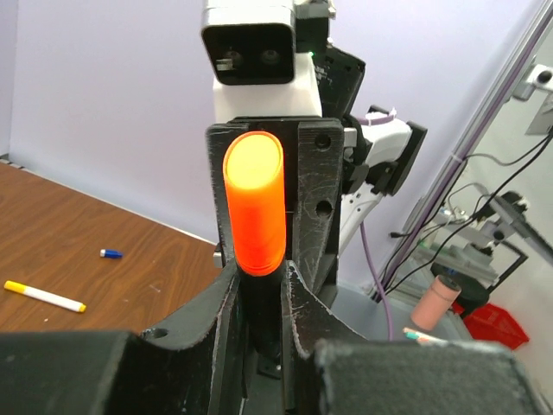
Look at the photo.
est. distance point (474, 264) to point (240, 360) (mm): 1464
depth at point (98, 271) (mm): 622
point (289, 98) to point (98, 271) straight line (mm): 586
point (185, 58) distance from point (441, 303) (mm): 845
